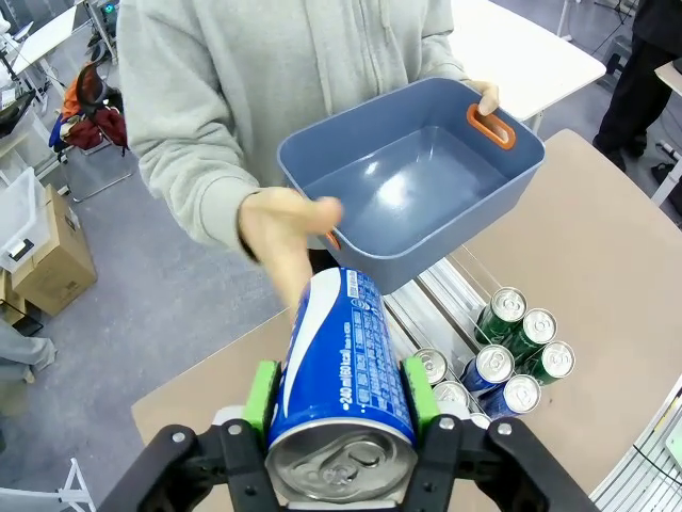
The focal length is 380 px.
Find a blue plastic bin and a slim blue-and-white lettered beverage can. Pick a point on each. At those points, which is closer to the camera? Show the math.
Blue plastic bin: at (420, 176), depth ~ 50.0 cm
Slim blue-and-white lettered beverage can: at (342, 440), depth ~ 9.8 cm
Compare the depths: 9.8 < 50.0
Closer: slim blue-and-white lettered beverage can
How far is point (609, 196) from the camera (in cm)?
73.0
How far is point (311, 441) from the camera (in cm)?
9.8
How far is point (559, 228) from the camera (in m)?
0.701
